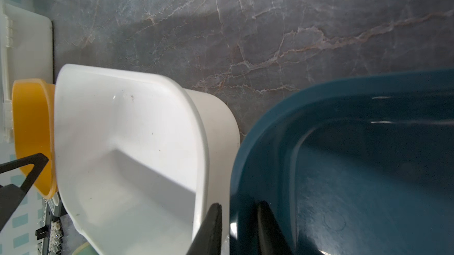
If we only count the gripper's forward direction, how far is the dark blue tub at x=364, y=159 from the fingertips?
1) 0.9 inches
2) 1.6 inches
3) 0.3 inches
4) 0.5 inches
Answer: 1)
The dark blue tub at x=364, y=159: how far above or below the gripper axis, as the wrist camera sees it?
Answer: Up: 0.7 inches.
Operator check: the dark blue tub at x=364, y=159 left or right of TCP?
1) left
2) right
Answer: 2)
